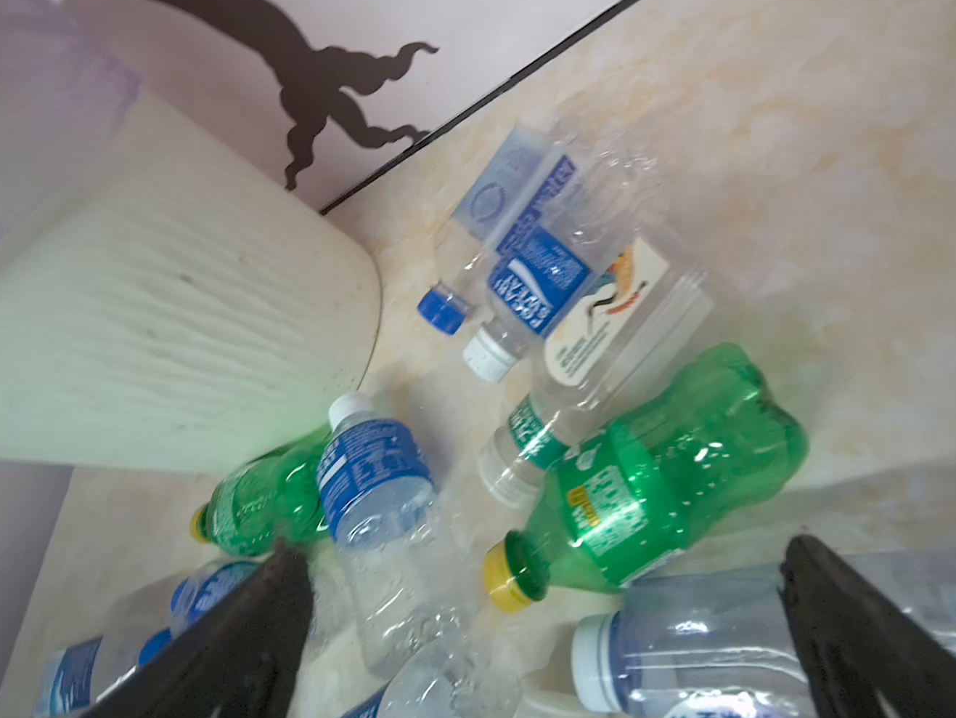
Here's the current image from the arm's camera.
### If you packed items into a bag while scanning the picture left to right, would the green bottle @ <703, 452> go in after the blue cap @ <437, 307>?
Yes.

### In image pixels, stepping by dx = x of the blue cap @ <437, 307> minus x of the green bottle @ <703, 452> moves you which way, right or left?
Left.

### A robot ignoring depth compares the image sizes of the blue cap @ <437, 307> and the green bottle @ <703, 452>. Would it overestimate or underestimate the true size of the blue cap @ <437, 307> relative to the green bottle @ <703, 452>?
Underestimate.

